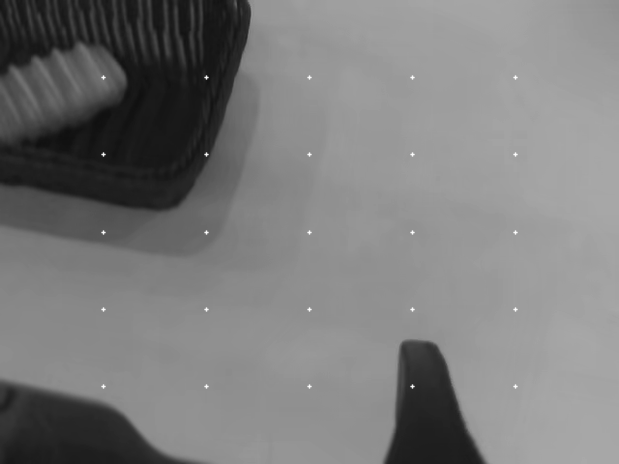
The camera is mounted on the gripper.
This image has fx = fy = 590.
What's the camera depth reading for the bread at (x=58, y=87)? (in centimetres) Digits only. 47.5
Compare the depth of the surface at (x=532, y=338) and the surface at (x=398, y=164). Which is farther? surface at (x=398, y=164)
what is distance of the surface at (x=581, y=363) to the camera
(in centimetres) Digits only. 44.4
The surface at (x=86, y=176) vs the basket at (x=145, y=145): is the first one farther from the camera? No.
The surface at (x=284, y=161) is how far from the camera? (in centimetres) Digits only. 51.5
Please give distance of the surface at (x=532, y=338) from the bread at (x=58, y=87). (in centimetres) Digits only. 42.0
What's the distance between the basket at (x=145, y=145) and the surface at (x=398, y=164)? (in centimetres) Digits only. 22.0
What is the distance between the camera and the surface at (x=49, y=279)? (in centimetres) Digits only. 45.2
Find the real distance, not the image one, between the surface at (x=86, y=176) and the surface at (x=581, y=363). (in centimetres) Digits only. 37.9
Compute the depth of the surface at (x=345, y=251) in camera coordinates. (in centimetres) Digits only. 47.7
